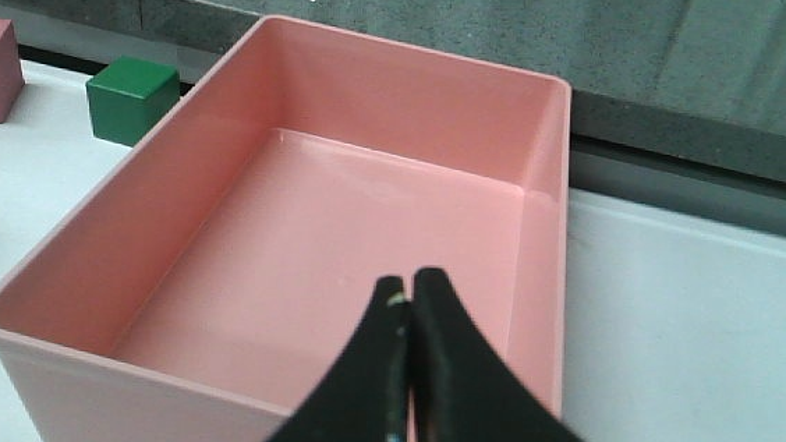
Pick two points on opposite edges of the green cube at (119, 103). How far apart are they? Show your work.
True size ~ 7.1 cm
Opposite edges: (93, 130), (159, 64)
Apparent size = sqrt((159 - 93)**2 + (130 - 64)**2) = 93 px
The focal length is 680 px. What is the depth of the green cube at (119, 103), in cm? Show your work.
Depth = focal length * true size / apparent size = 680 * 7.1 / 93 = 51.9 cm
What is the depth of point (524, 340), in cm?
37.6
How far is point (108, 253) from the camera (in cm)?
35.8
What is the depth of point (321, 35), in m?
0.52
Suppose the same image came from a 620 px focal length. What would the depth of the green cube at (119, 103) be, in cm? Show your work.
Depth = focal length * true size / apparent size = 620 * 7.1 / 93 = 47.3 cm
